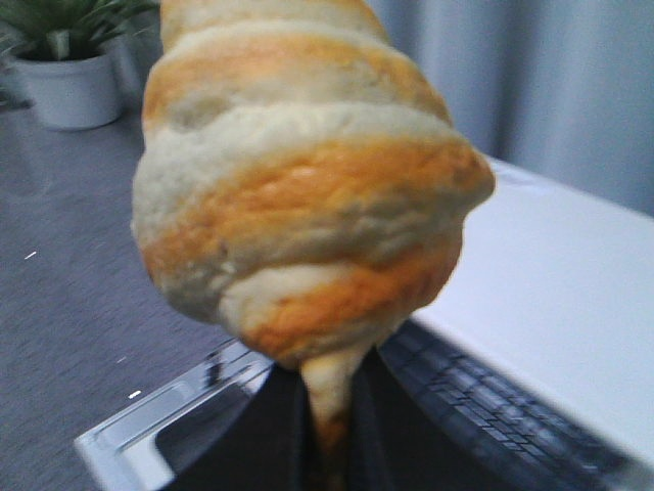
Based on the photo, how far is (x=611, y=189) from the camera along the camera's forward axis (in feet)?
1.537

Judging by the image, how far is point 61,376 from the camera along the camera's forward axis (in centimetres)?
46.4

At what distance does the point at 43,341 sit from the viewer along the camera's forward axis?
0.500m

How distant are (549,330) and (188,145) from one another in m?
0.221

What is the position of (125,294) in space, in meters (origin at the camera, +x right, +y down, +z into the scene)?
(-0.228, 0.065, 0.559)

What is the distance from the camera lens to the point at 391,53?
9.6 cm

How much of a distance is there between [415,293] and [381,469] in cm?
3.8

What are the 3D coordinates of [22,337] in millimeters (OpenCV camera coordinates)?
(-307, 102, 503)

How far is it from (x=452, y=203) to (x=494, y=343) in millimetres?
167

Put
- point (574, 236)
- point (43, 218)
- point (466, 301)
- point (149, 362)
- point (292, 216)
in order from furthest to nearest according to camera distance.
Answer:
point (43, 218) → point (149, 362) → point (574, 236) → point (466, 301) → point (292, 216)

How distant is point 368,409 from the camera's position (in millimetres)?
80

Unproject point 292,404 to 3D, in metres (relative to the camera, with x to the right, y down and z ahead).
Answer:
(-0.006, 0.028, 0.082)

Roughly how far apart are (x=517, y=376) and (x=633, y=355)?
6.2 cm

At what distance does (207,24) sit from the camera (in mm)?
92

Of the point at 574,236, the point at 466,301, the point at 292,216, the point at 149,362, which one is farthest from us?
the point at 149,362

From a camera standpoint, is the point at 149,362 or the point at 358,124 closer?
the point at 358,124

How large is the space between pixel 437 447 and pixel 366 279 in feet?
0.096

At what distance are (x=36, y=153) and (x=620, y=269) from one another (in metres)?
0.907

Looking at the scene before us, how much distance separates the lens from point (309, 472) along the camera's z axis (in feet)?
0.293

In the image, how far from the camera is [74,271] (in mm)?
587

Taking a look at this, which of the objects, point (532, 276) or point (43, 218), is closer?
point (532, 276)

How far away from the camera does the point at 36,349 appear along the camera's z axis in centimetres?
49.1

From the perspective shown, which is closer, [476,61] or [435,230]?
[435,230]
